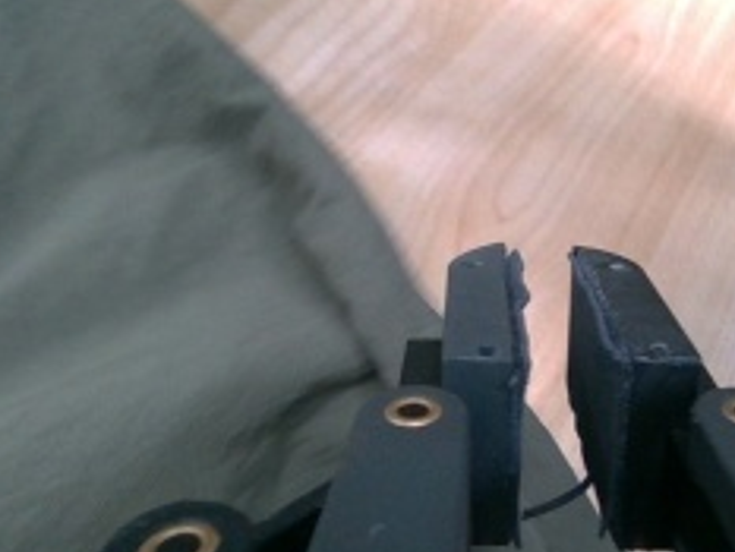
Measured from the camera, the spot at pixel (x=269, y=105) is 21.6 cm away.
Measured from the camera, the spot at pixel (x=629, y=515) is 7.7 cm away.
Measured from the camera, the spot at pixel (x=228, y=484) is 17.8 cm away.
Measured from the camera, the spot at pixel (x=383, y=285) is 19.5 cm away.
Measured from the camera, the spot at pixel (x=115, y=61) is 22.1 cm away.
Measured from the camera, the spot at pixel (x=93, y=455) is 17.3 cm away.
